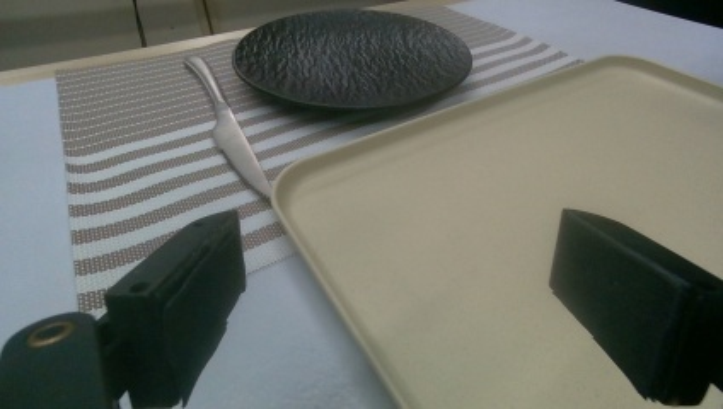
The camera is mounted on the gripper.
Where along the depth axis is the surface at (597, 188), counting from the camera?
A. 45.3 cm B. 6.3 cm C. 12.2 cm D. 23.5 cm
D.
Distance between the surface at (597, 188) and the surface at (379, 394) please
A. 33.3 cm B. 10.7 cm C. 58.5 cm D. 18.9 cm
D.
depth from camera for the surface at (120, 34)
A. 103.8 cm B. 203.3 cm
A.
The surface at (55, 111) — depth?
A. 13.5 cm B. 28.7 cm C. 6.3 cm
B.
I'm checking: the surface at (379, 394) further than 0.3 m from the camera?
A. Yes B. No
B.
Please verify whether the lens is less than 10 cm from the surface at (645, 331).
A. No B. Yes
B.
